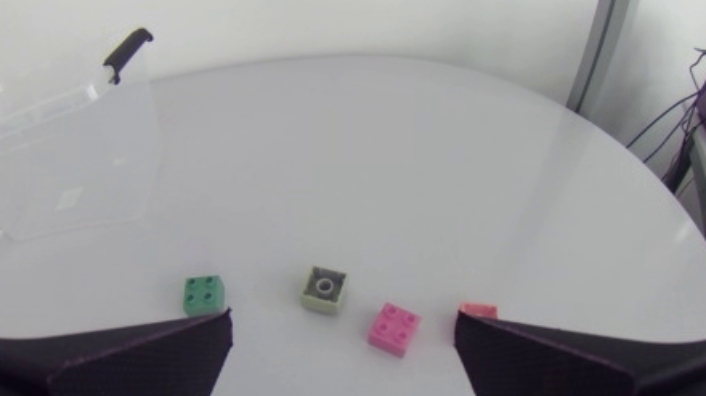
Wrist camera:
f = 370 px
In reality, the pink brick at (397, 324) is 1.2 in wide.
